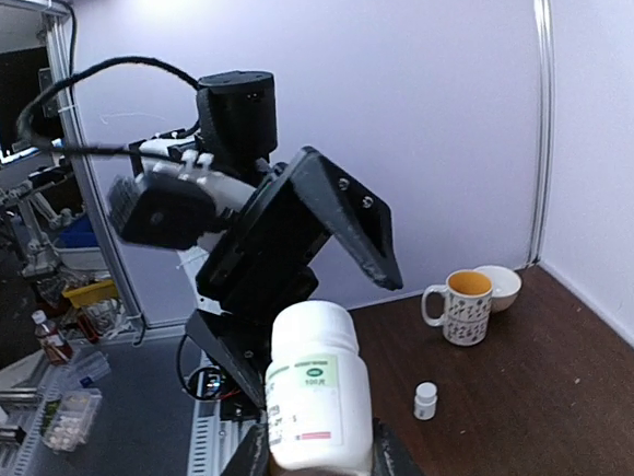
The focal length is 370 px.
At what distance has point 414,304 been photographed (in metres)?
0.78

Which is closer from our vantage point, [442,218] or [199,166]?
[199,166]

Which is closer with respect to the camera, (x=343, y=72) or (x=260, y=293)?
(x=260, y=293)

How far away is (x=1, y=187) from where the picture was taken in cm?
283.7

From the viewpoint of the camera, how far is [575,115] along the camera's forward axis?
652 millimetres

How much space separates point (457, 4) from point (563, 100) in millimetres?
324

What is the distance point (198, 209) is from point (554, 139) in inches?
34.19

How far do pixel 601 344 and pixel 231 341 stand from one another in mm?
715

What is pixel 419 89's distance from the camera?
0.69 meters

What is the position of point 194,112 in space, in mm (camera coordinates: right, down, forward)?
(-229, -234, 639)

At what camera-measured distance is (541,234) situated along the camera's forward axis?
854 millimetres

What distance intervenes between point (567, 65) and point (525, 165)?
26.9 centimetres

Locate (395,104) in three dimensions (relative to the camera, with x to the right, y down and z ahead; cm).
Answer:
(15.4, -26.4, 69.2)

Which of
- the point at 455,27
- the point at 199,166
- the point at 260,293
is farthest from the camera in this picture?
the point at 455,27

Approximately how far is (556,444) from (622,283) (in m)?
0.39

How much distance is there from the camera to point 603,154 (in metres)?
0.59

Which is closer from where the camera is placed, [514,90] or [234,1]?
[234,1]

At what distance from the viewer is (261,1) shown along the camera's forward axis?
571mm

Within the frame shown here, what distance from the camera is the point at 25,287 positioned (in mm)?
2737

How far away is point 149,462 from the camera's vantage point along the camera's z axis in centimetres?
47.4

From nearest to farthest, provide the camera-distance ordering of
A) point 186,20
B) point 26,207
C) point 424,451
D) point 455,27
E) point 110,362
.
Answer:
point 424,451, point 186,20, point 455,27, point 110,362, point 26,207

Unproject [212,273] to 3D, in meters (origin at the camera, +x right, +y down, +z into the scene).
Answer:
(-0.068, 0.023, 0.237)

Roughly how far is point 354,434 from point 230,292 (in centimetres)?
17.4
